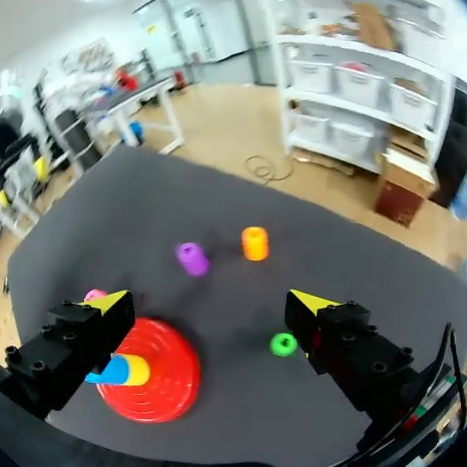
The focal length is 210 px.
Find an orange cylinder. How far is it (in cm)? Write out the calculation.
Location: (254, 237)
Edge pixels: (255, 226), (255, 260)
Apparent size = 260 - 226 = 34 px
Physical size ~ 5.4 cm
Depth = focal length * physical size / apparent size = 210 * 5.4 / 34 = 33.4 cm
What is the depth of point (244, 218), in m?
0.390
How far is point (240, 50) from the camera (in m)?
2.763
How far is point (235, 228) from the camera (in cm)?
38.1
